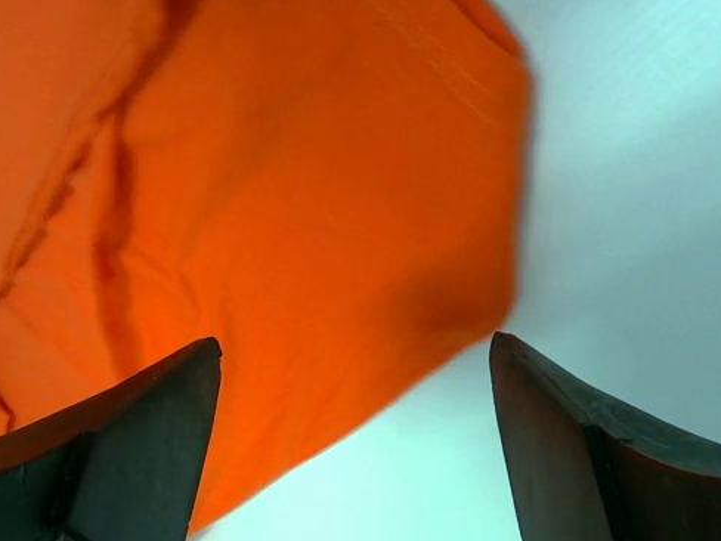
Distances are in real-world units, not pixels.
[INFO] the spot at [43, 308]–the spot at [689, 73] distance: 330 millimetres
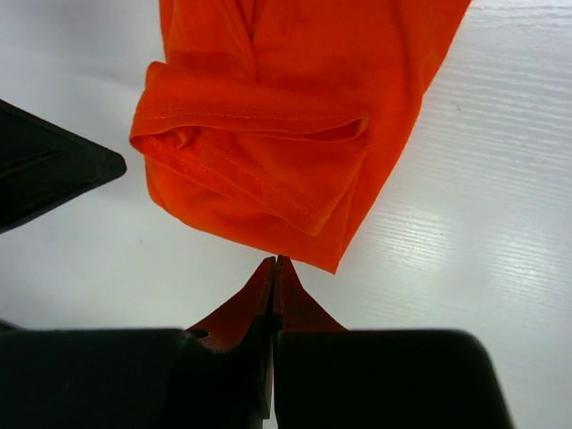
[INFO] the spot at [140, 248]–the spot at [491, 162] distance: 306 millimetres
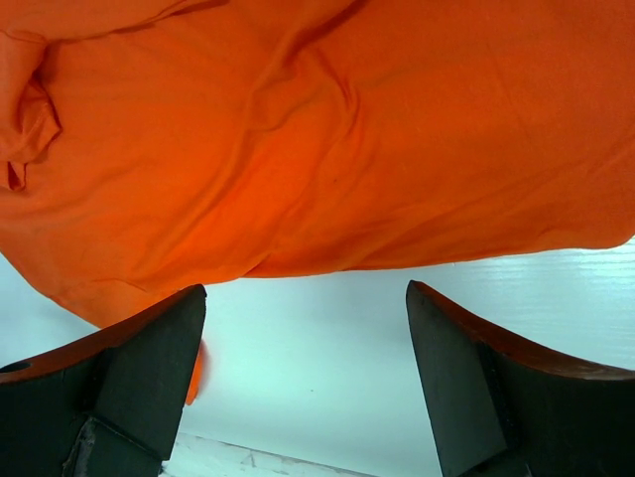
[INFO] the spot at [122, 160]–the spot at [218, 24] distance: 137 millimetres
